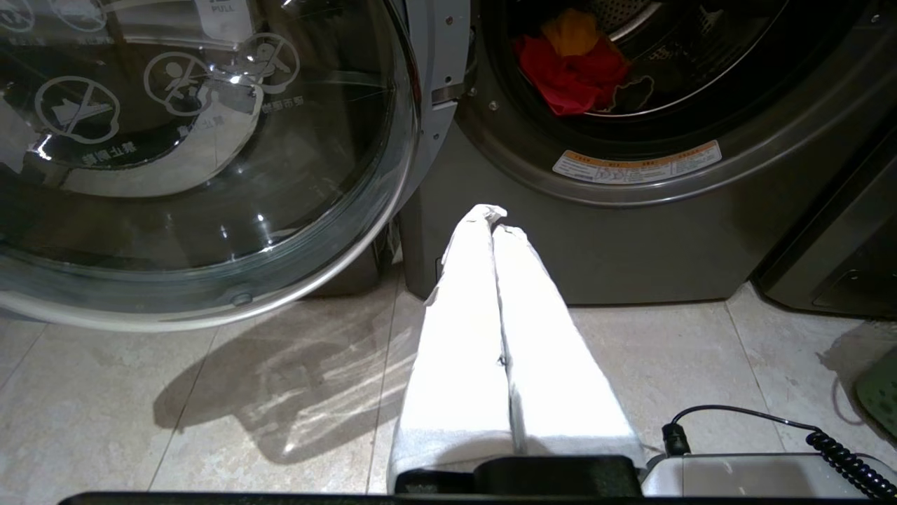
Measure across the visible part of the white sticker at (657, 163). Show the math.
Actual size ≈ 23.5 cm
Endpoints: (553, 170), (721, 159)
Size in the image = √((721 - 553)² + (170 - 159)²) = 168 px
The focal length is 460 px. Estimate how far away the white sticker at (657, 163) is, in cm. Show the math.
Depth = focal length · actual size / size in the image = 460 · 23.5 / 168 = 64.3 cm
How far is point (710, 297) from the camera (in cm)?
87.1
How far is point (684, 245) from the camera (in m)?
0.753
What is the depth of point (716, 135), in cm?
63.3
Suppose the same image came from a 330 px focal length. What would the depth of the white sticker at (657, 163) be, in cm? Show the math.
Depth = focal length · actual size / size in the image = 330 · 23.5 / 168 = 46.2 cm
